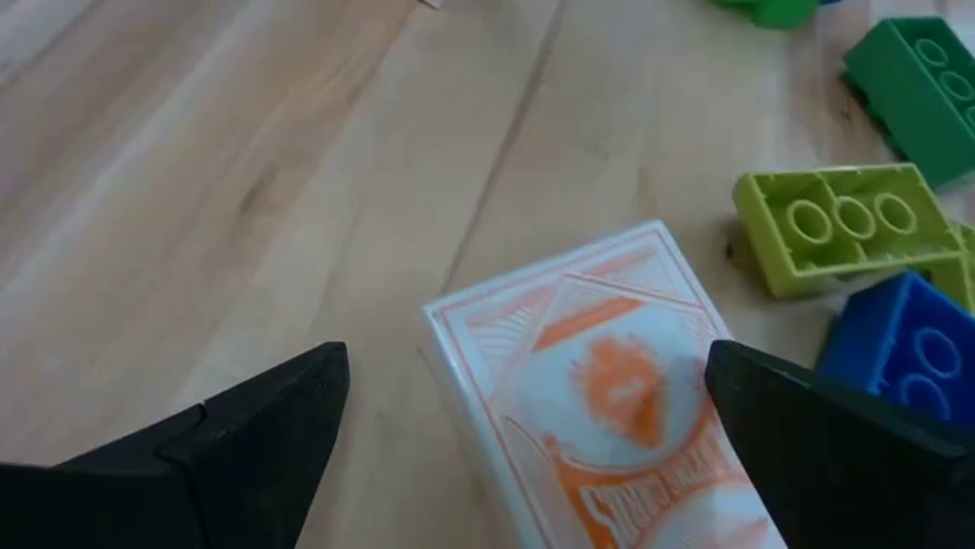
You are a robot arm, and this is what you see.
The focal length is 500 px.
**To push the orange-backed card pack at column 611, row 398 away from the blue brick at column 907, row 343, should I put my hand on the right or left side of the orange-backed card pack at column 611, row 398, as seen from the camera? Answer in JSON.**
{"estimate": "right"}

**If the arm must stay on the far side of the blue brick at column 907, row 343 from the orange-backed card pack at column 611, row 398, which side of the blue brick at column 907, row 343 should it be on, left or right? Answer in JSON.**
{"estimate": "right"}

